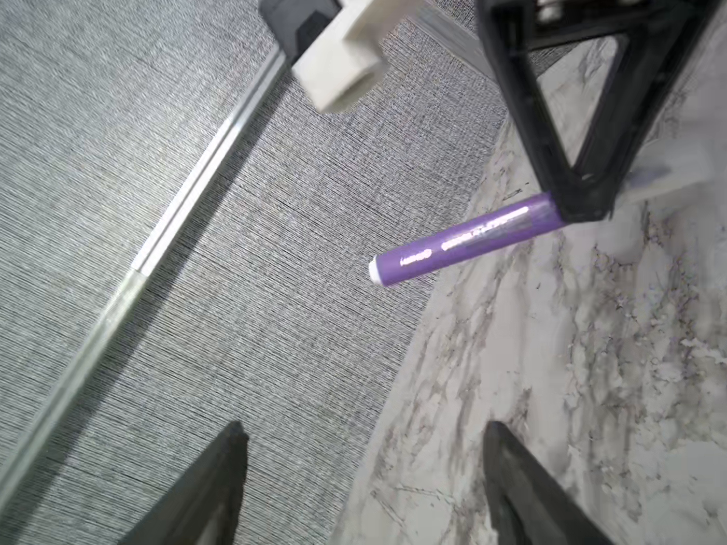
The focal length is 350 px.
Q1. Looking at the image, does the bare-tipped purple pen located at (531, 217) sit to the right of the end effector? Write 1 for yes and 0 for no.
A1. 1

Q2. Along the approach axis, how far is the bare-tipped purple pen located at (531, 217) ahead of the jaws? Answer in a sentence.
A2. The bare-tipped purple pen located at (531, 217) is 0.066 m ahead.

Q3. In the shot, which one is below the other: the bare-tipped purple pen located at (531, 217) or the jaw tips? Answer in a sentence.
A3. The jaw tips appear below the bare-tipped purple pen located at (531, 217) in the shot.

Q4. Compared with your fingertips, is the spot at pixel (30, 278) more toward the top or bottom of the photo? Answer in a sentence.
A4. The spot at pixel (30, 278) is nearer the top of the photo than the fingertips.

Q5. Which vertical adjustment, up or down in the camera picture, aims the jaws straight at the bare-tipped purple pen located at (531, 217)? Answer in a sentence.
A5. Shift up.

